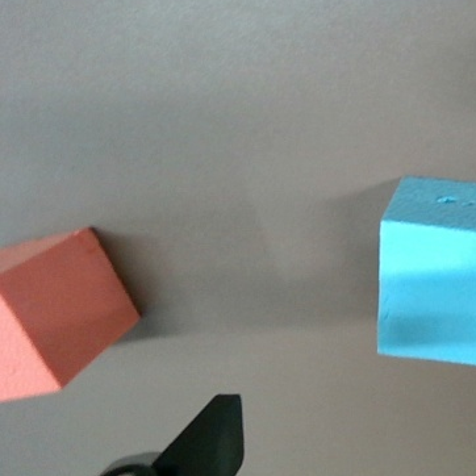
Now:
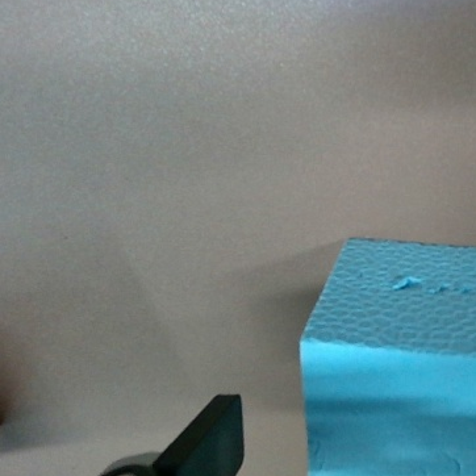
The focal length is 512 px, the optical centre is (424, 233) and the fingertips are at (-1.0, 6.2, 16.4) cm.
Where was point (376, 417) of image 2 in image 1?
[425, 275]
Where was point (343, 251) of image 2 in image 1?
[402, 182]
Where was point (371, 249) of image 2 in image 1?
[421, 181]
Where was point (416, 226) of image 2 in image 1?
[452, 169]
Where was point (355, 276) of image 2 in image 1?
[412, 194]
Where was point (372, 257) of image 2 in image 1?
[422, 185]
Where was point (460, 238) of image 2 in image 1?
out of view
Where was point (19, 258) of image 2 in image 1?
[170, 188]
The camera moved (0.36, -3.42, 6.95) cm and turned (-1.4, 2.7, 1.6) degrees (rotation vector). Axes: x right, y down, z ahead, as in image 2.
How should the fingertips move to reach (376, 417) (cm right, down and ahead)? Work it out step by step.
In image 1: (425, 275)
Lens distortion: small
With the camera's turn undone = (425, 275) rotated by (1.4, -2.7, -1.6) degrees = (402, 263)
Shift in y = 263 - 417 = -154 px
Pixels from centre = 263 - 233 = 30 px
Depth = (focal length * move down - pixels from centre * move ahead) / shift = (512 * (-3.42) - 30 * 6.95) / (-154) = (-1751.04 - 208.5) / (-154) = -1959.54 / (-154) = 12.7 cm
Right of the camera = (x - centre x) * depth / focal length = (376 - 424) * 12.7 / 512 = -1.2 cm
Down from the camera = (y - centre y) * depth / focal length = (417 - 233) * 12.7 / 512 = 4.6 cm
Offset = (right, down, depth) - fingertips = (-1.2, 4.6, 12.7) - (-1.0, 6.2, 16.4) = (-0.2, -1.6, -3.7) cm
Between the fingers? no
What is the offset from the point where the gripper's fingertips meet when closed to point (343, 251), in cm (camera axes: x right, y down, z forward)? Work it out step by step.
In image 1: (402, 182)
Lens distortion: small
With the camera's turn undone = (402, 182) rotated by (1.4, -2.7, -1.6) degrees = (376, 170)
Shift in y = 170 - 251 = -81 px
Pixels from centre = 170 - 233 = -63 px
Depth = (focal length * move down - pixels from centre * move ahead) / shift = (512 * (-3.42) - (-63) * 6.95) / (-81) = (-1751.04 - (-437.85)) / (-81) = -1313.19 / (-81) = 16.2 cm
Right of the camera = (x - centre x) * depth / focal length = (343 - 424) * 16.2 / 512 = -2.6 cm
Down from the camera = (y - centre y) * depth / focal length = (251 - 233) * 16.2 / 512 = 0.6 cm
Offset = (right, down, depth) - fingertips = (-2.6, 0.6, 16.2) - (-1.0, 6.2, 16.4) = (-1.6, -5.6, -0.2) cm
Between the fingers? no
